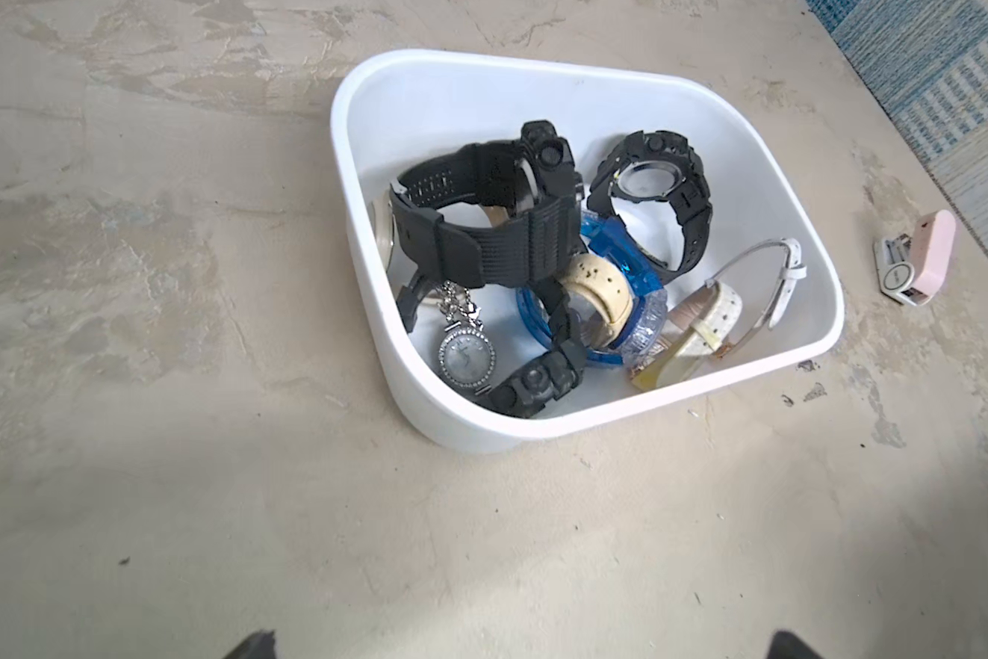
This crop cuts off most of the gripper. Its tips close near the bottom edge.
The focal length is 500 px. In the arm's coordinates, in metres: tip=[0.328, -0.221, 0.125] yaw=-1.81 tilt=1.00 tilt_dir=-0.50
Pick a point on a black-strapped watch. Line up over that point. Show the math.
Black-strapped watch: at (650, 169)
Spot straight below the gripper: (416, 653)
Offset right in the picture ~ 0.103 m
Offset up in the picture ~ 0.228 m
Picture right, in the arm's axes = (cos(yaw), sin(yaw)) = (cos(-1.81), sin(-1.81)) = (-0.237, -0.972)
Picture up, in the arm's axes = (-sin(yaw), cos(yaw)) = (0.972, -0.237)
Move = offset right * picture right + offset up * picture up = 0.103 * (-0.237, -0.972) + 0.228 * (0.972, -0.237) = (0.197, -0.154) m
New position = tip + move = (0.328, -0.221) + (0.197, -0.154) = (0.525, -0.375) m
Length of the move = sqrt(0.197**2 + (-0.154)**2) = 0.250 m
Lined up to begin with (within 0.02 m)? 0.250 >= 0.02, so no
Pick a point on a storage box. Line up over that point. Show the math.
Storage box: at (421, 100)
Spot straight below the gripper: (416, 653)
Offset right in the picture ~ -0.027 m
Offset up in the picture ~ 0.204 m
Picture right, in the arm's axes = (cos(yaw), sin(yaw)) = (cos(-1.81), sin(-1.81)) = (-0.237, -0.972)
Picture up, in the arm's axes = (-sin(yaw), cos(yaw)) = (0.972, -0.237)
Move = offset right * picture right + offset up * picture up = -0.027 * (-0.237, -0.972) + 0.204 * (0.972, -0.237) = (0.205, -0.022) m
New position = tip + move = (0.328, -0.221) + (0.205, -0.022) = (0.533, -0.243) m
Length of the move = sqrt(0.205**2 + (-0.022)**2) = 0.206 m
Lined up to begin with (within 0.02 m)? 0.206 >= 0.02, so no
